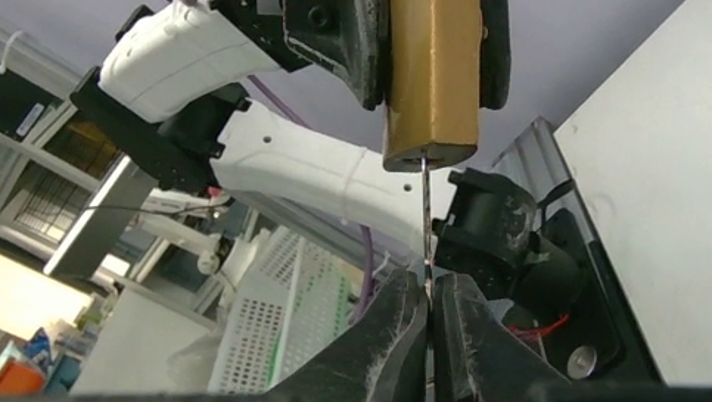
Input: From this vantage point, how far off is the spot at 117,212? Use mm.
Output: 1041
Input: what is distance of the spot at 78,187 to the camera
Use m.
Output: 3.008
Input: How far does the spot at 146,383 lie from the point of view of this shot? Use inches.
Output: 107.6
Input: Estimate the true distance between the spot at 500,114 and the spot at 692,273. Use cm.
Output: 38.4
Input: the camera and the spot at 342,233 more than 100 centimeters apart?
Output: no
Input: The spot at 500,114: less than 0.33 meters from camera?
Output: no
